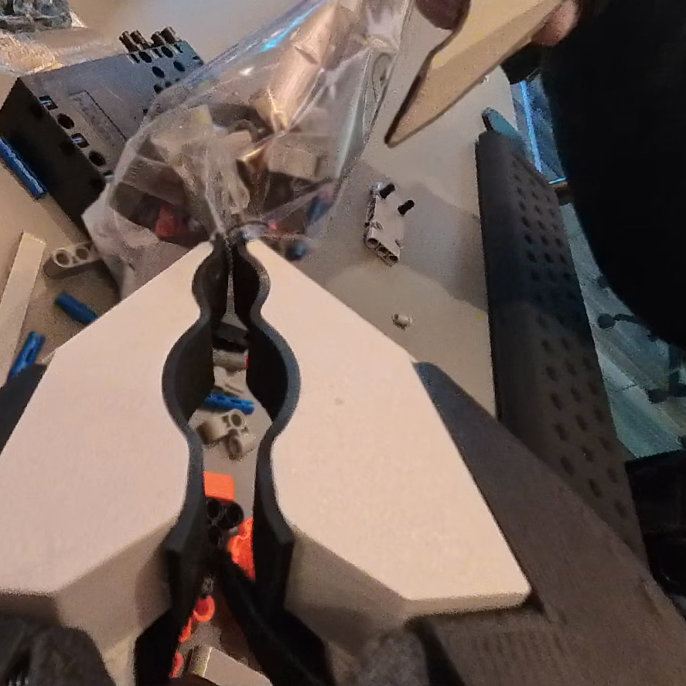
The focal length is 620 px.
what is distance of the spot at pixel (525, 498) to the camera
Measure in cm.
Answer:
Somewhere near 8.0 cm.
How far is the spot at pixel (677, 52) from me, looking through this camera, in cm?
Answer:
32.5 cm, roughly.
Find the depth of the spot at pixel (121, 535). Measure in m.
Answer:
Close to 0.067 m.
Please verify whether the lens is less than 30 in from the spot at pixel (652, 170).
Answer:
yes
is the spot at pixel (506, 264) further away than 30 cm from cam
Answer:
yes
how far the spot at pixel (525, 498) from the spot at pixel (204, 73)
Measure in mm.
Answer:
Roughly 109 mm.
